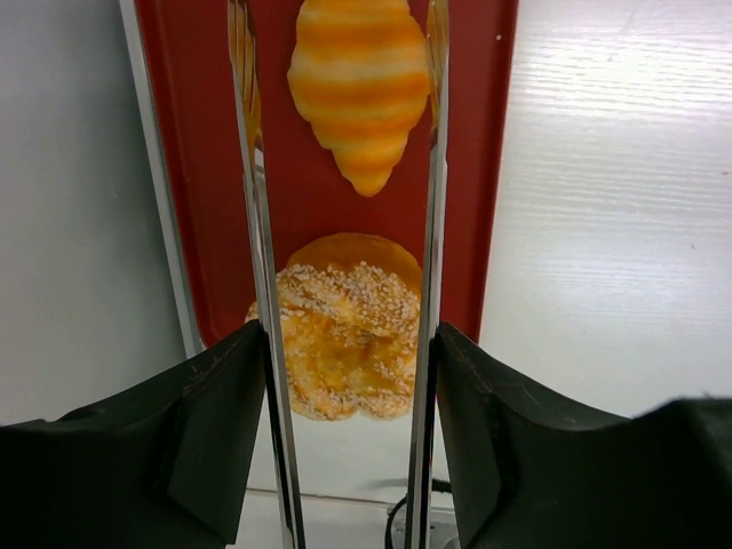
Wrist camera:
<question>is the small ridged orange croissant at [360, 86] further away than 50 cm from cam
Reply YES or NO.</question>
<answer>NO</answer>
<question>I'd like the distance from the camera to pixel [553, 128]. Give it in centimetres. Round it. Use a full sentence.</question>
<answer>From where the picture was taken, pixel [553, 128] is about 28 cm away.</answer>
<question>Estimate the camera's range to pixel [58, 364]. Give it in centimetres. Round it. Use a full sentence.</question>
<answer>The camera sees pixel [58, 364] at a depth of 33 cm.</answer>
